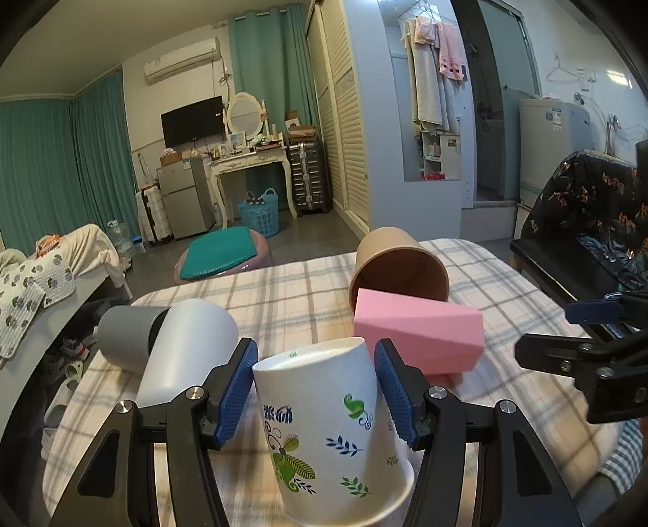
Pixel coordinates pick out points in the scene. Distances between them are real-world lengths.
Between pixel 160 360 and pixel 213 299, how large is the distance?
0.190 m

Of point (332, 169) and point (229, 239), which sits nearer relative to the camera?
point (229, 239)

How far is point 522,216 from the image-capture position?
1424 mm

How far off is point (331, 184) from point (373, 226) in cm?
124.4

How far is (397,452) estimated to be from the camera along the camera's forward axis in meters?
0.079

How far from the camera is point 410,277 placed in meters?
0.257

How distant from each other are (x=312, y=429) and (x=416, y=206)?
56.12 inches

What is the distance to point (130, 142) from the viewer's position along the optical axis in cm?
213.2

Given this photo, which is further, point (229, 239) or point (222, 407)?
point (229, 239)

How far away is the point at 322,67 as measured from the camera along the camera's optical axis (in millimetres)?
1741

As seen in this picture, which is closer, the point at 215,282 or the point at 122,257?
the point at 215,282

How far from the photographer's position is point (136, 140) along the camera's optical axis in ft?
7.014

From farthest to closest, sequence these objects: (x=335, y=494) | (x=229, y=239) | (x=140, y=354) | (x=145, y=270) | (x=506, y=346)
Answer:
(x=145, y=270)
(x=229, y=239)
(x=506, y=346)
(x=140, y=354)
(x=335, y=494)

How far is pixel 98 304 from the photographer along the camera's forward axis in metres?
1.181

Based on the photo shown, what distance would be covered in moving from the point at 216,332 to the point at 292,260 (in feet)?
4.700

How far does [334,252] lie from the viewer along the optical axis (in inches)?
64.31

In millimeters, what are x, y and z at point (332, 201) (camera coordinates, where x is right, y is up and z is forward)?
(89, 622, 2520)

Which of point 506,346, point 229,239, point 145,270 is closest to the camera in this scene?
point 506,346

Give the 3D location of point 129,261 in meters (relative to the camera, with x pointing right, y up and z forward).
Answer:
(-1.914, 0.058, 1.982)

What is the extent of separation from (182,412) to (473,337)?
0.171m

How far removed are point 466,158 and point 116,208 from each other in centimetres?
374.6

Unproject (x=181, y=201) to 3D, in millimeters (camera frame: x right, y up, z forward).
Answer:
(-1430, 651, 2224)

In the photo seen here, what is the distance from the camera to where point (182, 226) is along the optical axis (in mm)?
2342
